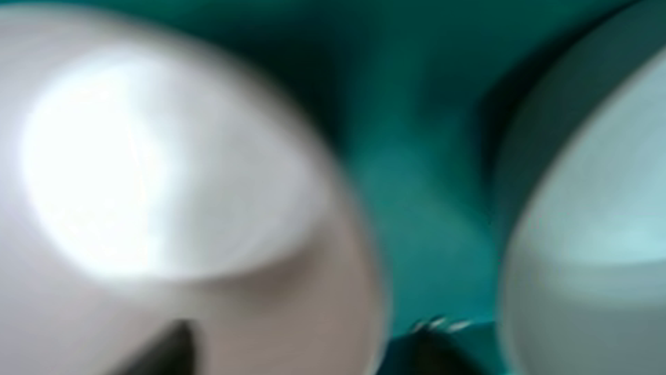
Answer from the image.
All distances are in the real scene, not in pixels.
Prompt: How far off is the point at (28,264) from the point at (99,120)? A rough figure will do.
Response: Best guess: 0.05 m.

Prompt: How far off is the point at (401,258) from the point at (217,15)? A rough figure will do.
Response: Best guess: 0.09 m.

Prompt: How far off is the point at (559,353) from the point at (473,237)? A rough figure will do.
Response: Best guess: 0.04 m.

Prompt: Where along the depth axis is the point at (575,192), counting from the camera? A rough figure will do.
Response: Roughly 0.13 m from the viewpoint.

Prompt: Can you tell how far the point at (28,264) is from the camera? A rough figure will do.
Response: Roughly 0.13 m.

